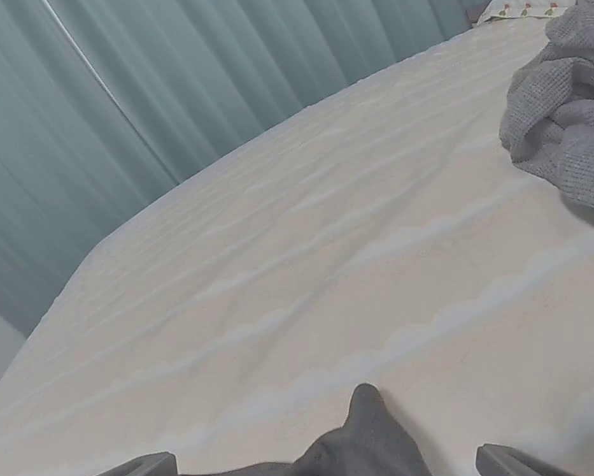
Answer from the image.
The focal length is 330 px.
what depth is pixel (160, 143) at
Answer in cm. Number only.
128.1
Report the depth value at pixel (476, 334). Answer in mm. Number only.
139
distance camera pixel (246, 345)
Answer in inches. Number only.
8.7
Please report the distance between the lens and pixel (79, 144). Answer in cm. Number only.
126.4
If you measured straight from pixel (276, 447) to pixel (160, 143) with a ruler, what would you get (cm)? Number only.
135.1
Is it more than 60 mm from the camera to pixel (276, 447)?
Yes
